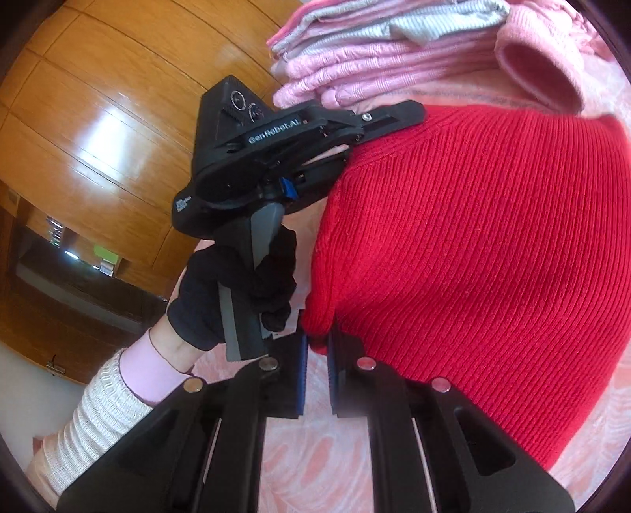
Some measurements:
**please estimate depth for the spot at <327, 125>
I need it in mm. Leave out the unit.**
111

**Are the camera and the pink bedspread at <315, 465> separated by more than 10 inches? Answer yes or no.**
no

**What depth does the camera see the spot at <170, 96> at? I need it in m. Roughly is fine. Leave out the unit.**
1.00

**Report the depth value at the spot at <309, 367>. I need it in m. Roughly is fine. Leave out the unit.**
0.21

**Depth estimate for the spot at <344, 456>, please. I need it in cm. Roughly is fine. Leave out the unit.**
15

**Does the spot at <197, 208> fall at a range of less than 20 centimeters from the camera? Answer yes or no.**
yes

